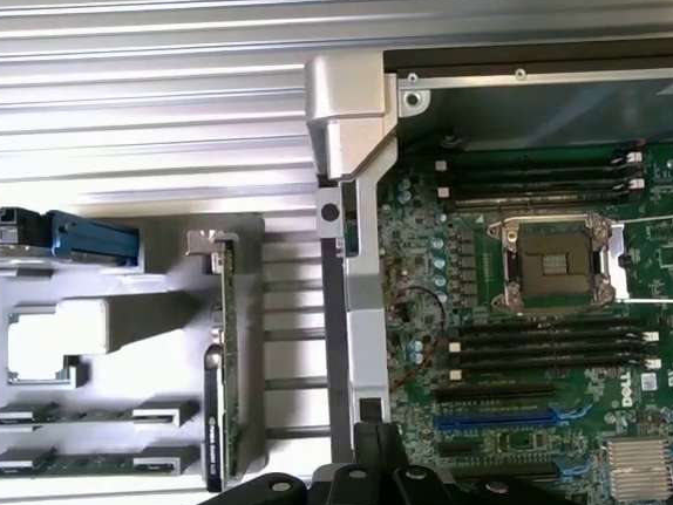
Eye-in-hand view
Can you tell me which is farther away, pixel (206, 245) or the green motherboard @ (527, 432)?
the green motherboard @ (527, 432)
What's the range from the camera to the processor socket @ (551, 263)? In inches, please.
about 14.1 inches
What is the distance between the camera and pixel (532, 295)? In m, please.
about 0.356 metres
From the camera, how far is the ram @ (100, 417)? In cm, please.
about 35.5 centimetres
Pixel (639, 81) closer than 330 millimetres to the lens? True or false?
true
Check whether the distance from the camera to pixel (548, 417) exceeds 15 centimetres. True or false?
true
